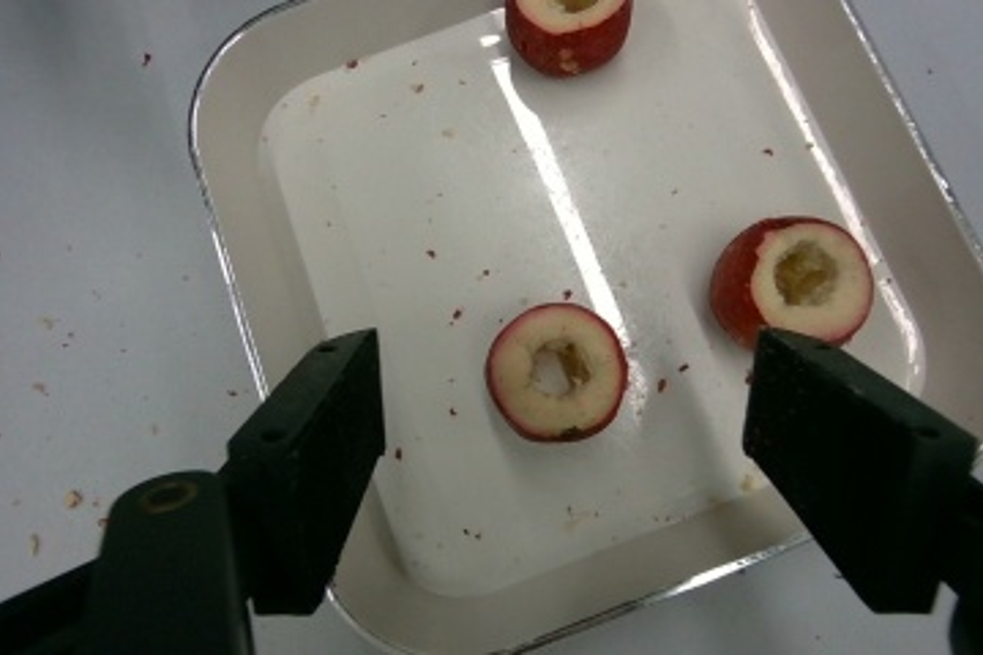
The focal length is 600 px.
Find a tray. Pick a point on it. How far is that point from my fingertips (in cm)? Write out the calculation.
Where the fingertips would meet: at (559, 361), depth ≈ 11.2 cm
Tray: at (443, 189), depth ≈ 14.5 cm
Ahead = object depth − fingertip depth = 14.5 − 11.2 = 3.3 cm
Right of the fingertips ≈ -2.6 cm
Down from the fingertips ≈ -4.0 cm
Straight-line distance = √(ahead² + right² + down²) = √(3.3² + (-2.6)² + (-4.0)²) = 5.8 cm
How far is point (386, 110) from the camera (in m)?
0.15
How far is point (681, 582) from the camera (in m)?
0.11
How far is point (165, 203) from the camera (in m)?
0.15
